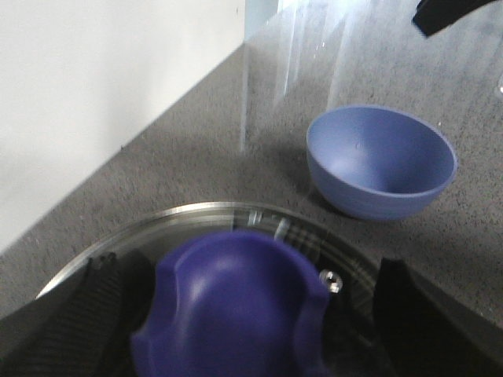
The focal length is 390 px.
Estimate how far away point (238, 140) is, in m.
0.500
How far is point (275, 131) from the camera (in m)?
0.519
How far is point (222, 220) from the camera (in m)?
0.207
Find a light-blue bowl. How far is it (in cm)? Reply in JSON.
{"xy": [380, 162], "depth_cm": 45.7}
